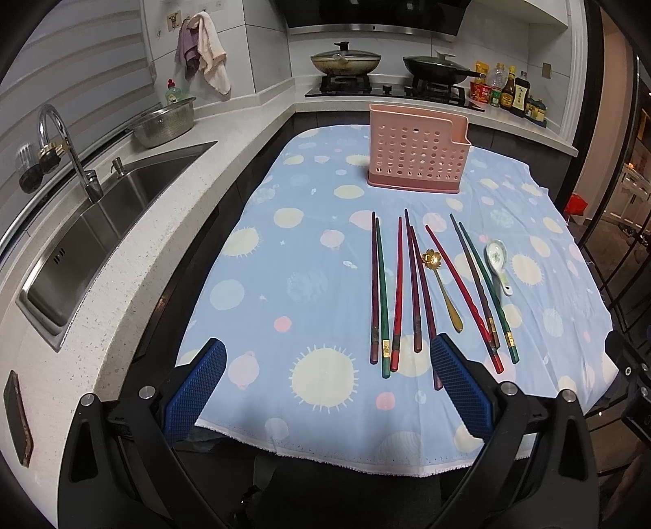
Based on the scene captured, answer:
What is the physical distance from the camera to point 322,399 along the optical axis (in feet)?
0.697

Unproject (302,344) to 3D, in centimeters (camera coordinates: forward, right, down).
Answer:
(25.3, -2.4, 8.4)

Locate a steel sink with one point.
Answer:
[94,228]

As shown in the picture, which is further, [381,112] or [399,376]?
[381,112]

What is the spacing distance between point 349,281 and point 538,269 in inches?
12.27

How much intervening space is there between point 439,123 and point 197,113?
958 millimetres

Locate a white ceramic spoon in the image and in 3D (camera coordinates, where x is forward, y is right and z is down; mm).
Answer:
[499, 265], at (303, 252, 2)

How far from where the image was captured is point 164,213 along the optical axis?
330 mm

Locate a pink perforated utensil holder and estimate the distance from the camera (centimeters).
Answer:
[417, 155], 38.5 centimeters

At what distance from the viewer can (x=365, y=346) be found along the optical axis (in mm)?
248

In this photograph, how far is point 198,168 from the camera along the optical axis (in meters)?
0.432

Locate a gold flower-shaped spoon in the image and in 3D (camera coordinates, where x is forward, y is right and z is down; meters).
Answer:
(442, 285), at (0.292, 0.146, 0.027)

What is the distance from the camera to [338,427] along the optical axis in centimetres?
19.3

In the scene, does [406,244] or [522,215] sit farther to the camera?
[522,215]

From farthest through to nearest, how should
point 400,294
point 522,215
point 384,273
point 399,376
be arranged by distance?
point 522,215 → point 384,273 → point 400,294 → point 399,376

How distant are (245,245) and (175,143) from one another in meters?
0.563

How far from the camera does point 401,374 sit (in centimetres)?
22.3

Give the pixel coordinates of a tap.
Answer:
(74,157)

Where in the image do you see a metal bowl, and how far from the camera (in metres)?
(165, 124), 0.604 metres

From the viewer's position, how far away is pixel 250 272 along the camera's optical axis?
1.070 feet

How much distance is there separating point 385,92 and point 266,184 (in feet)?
2.457

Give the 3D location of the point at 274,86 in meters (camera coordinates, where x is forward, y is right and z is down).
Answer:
(0.903, -0.233, -0.801)

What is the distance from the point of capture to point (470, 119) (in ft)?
2.356
